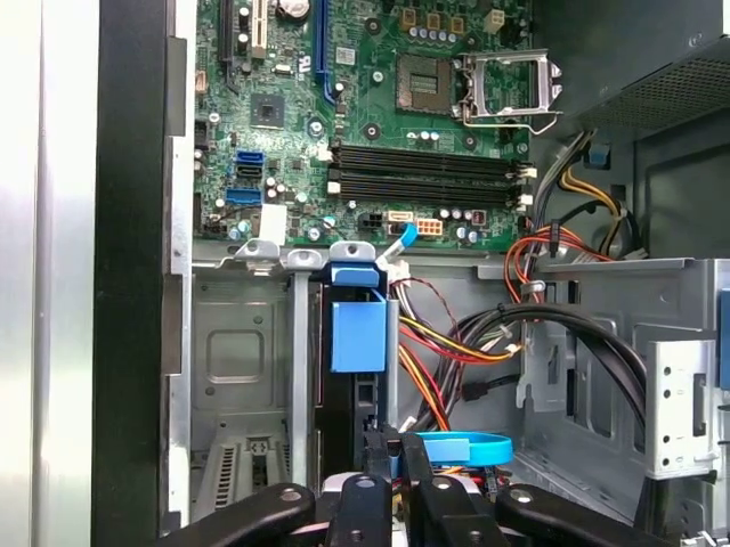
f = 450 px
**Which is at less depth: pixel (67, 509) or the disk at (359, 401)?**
the disk at (359, 401)

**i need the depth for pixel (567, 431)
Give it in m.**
around 0.30 m

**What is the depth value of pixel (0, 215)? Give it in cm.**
around 28 cm

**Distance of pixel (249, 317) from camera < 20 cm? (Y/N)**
N

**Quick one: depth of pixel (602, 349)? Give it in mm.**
around 256 mm

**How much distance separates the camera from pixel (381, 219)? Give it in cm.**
around 31 cm

